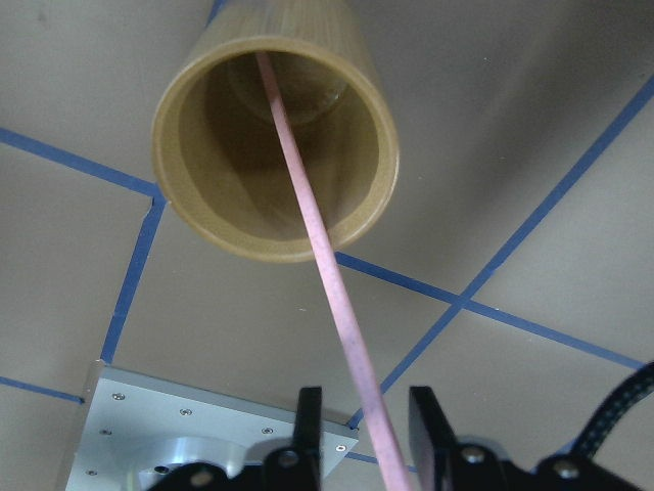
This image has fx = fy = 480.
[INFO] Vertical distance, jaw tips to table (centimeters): 17.5
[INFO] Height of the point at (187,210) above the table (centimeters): 12.4
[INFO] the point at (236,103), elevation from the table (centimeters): 2.2
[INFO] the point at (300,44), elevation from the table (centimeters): 12.2
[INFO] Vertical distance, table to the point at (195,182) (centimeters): 11.4
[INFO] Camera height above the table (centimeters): 26.7
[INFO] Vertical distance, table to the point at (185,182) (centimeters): 11.9
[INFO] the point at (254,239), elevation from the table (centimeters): 12.0
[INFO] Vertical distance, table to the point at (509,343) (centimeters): 0.0
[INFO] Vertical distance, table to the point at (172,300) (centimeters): 0.0
